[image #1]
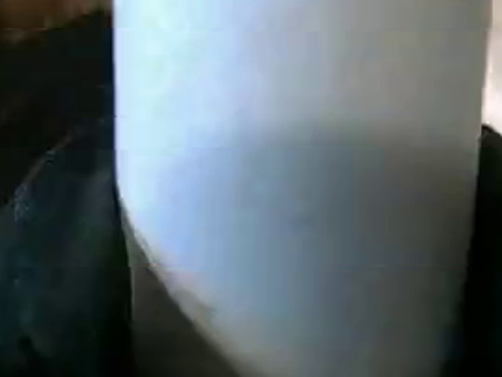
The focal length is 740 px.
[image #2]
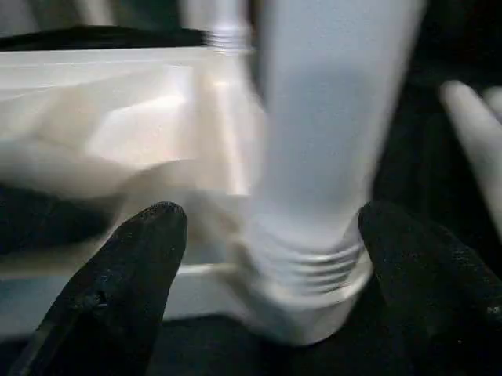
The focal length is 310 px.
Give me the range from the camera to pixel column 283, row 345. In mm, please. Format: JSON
{"value_mm": 164}
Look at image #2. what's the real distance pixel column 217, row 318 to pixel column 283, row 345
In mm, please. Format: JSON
{"value_mm": 39}
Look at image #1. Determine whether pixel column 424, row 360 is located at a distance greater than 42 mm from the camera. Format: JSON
{"value": true}
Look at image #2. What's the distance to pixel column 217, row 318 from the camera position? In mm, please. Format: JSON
{"value_mm": 174}
